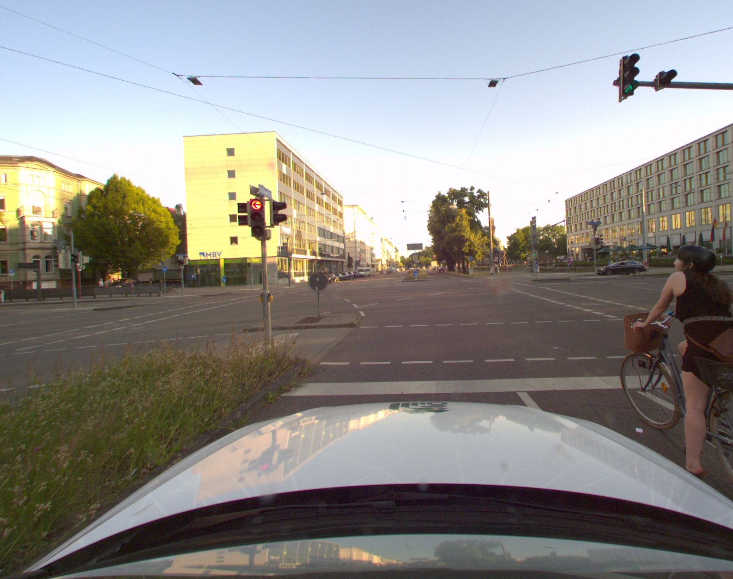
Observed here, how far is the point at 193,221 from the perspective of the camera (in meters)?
57.2

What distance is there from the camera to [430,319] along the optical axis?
10.9 meters

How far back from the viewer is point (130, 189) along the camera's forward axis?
5207 cm

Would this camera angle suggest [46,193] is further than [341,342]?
Yes

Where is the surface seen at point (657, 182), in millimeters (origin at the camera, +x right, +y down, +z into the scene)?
(63597, -22723, 68739)

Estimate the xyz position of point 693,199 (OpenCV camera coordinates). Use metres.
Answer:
(62.56, -16.73, 59.60)

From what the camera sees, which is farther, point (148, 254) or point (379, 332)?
point (148, 254)

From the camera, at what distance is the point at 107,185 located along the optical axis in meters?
51.0

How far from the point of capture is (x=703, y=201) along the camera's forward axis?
57.3m

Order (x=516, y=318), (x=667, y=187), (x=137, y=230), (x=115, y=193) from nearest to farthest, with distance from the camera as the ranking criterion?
(x=516, y=318)
(x=115, y=193)
(x=137, y=230)
(x=667, y=187)

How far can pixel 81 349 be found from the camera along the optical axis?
1015 centimetres

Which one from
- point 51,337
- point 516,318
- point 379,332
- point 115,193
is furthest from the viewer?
point 115,193

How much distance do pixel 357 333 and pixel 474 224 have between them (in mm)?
63271

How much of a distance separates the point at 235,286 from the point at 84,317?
1254 inches

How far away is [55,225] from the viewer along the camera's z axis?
5108 cm

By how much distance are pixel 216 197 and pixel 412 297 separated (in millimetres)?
47268

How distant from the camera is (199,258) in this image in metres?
57.5

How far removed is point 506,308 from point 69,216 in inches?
2490

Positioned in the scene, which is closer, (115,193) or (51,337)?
(51,337)

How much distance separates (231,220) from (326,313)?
5041cm

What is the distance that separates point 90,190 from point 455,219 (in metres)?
57.8

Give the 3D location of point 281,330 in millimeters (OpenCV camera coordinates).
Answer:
(-2240, 1083, 10284)

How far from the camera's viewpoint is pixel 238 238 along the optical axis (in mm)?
56224
